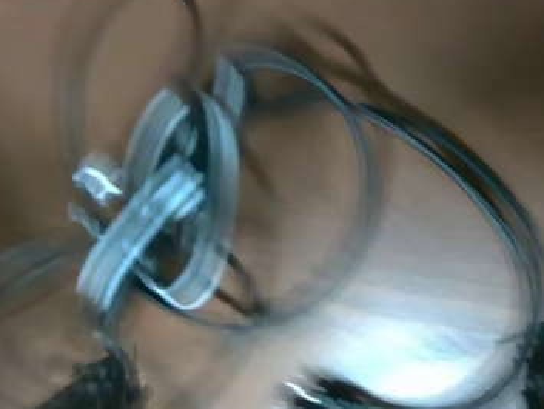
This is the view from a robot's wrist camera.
The spot at pixel [182, 17] has a depth from the camera of 10.7 inches.
The spot at pixel [439, 170] is at a depth of 8.4 inches.
The z-distance from the camera to the spot at pixel [11, 33] is 13.0 inches.
Measured from the camera, the closer of the spot at pixel [174, 247] and the spot at pixel [8, 334] is the spot at pixel [174, 247].
The camera's distance to the spot at pixel [125, 164] comes out to 11.4 inches.
Judging by eye, the spot at pixel [50, 391] is 12.4 inches from the camera.
